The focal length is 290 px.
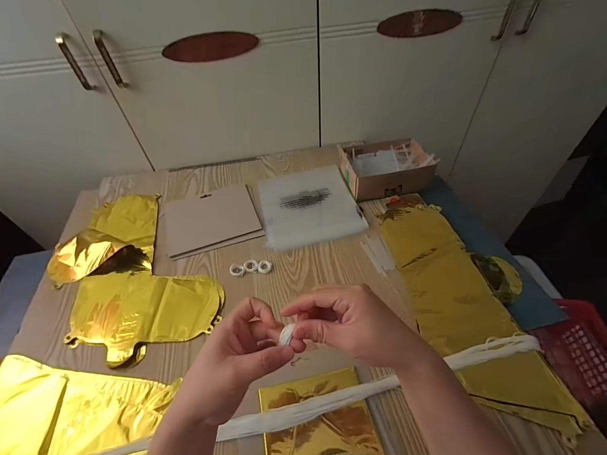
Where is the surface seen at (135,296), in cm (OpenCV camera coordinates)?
(-30.3, 12.5, 51.7)

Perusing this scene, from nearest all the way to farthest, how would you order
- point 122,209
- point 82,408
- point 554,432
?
point 554,432
point 82,408
point 122,209

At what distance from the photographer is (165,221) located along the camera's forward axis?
0.641m

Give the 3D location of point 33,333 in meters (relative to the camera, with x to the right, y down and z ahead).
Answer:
(-0.453, 0.178, 0.479)

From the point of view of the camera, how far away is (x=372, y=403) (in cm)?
38.4

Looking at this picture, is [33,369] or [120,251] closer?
[33,369]

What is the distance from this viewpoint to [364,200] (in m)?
0.647

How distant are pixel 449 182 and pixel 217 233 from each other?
857 mm

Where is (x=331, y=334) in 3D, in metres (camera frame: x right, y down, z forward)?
(0.024, 0.092, 0.248)

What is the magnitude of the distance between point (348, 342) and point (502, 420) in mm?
299

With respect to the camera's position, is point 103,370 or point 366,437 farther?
point 103,370

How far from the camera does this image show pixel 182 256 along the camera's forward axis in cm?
57.8

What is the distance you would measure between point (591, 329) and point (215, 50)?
114.4 cm

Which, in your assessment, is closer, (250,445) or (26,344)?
(250,445)

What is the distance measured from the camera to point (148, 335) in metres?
0.466

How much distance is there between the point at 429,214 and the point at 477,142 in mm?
544

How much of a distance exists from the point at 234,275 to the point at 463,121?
83.1 cm

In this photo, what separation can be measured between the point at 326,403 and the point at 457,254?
35.7cm

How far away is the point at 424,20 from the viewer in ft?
2.131

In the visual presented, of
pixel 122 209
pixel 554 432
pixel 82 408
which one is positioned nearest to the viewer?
pixel 554 432

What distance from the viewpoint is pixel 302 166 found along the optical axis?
75.6 centimetres

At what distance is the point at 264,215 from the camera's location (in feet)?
2.099

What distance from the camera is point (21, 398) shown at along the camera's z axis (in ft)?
1.358
